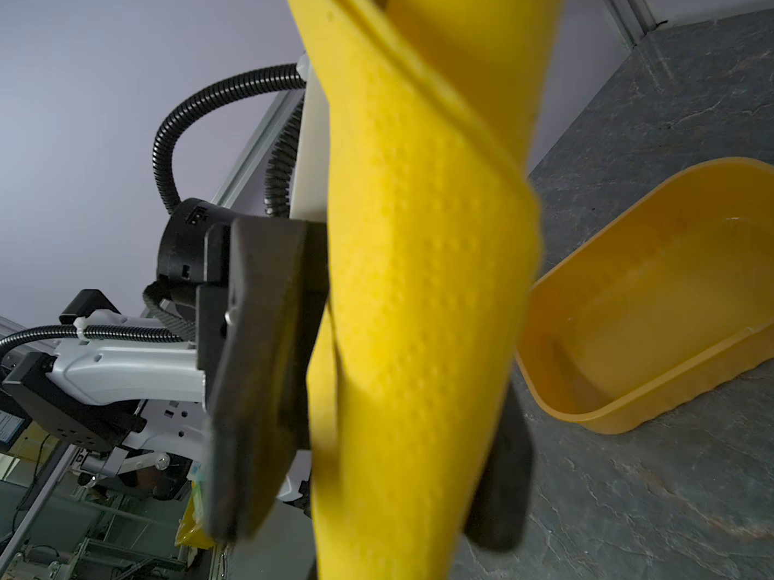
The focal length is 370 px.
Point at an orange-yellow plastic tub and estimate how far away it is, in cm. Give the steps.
Pixel: (723, 271)
Opposite edges: (645, 197), (736, 374)
Apparent size = sqrt((736 - 645)^2 + (374 - 197)^2) = 199 px
Physical size ≈ 16.9 cm
Distance = focal length * physical size / apparent size = 370 * 16.9 / 199 = 31.4 cm
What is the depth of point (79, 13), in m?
0.48
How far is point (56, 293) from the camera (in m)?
0.62
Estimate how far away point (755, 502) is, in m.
0.26
